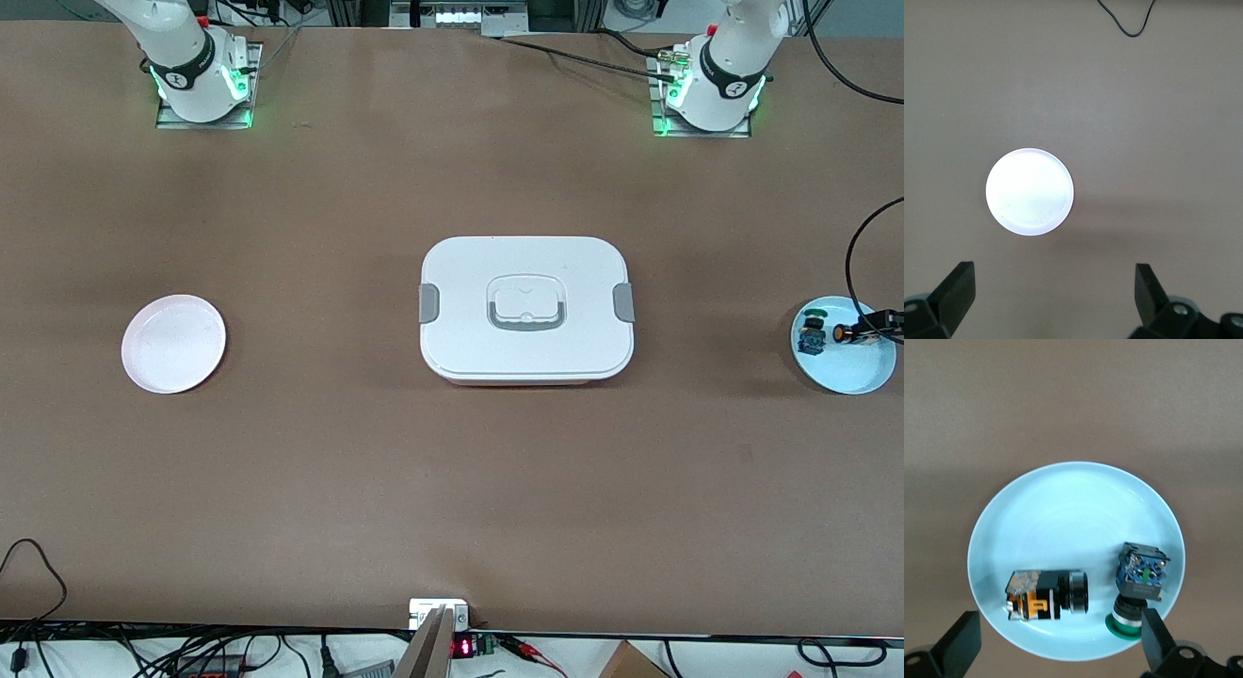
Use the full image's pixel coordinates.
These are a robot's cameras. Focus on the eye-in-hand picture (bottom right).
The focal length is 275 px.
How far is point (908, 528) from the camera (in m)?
0.237
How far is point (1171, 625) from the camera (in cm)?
27.5
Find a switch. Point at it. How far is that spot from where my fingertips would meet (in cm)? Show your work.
Where the fingertips would meet: pixel (1062, 615), depth ~ 16.4 cm
Switch: pixel (1046, 595), depth ~ 21.9 cm
Ahead = object depth - fingertip depth = 21.9 - 16.4 = 5.5 cm
Right of the fingertips ~ -1.7 cm
Down from the fingertips ~ 0.5 cm
Straight-line distance = sqrt(ahead**2 + right**2 + down**2) = sqrt(5.5**2 + (-1.7)**2 + 0.5**2) = 5.8 cm
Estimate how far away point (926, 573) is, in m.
0.248
